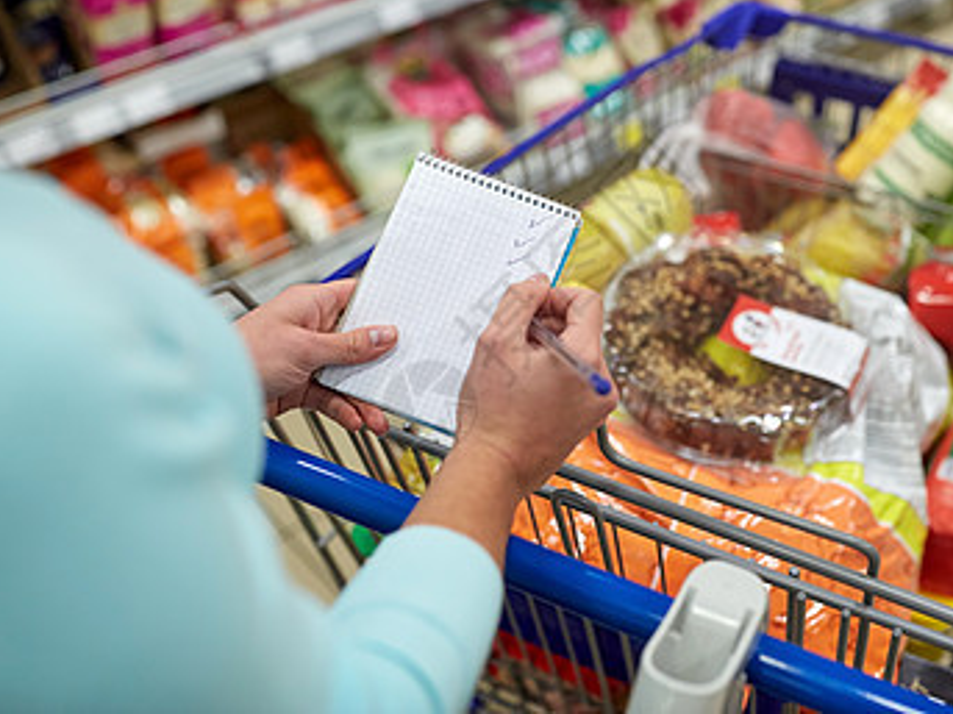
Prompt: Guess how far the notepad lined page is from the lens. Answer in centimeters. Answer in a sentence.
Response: The estimated depth of the notepad lined page from the camera is 105.8 cm.

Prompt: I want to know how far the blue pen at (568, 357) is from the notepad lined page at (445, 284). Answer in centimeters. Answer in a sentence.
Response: The estimated distance from the notepad lined page at (445, 284) to the blue pen at (568, 357) is 17.1 cm.

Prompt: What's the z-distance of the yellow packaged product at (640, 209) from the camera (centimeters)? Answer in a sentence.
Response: The z-distance from the camera to the yellow packaged product at (640, 209) is 139.3 cm.

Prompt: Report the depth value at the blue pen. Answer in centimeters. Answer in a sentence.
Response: The camera is separated from the blue pen by 92.3 cm.

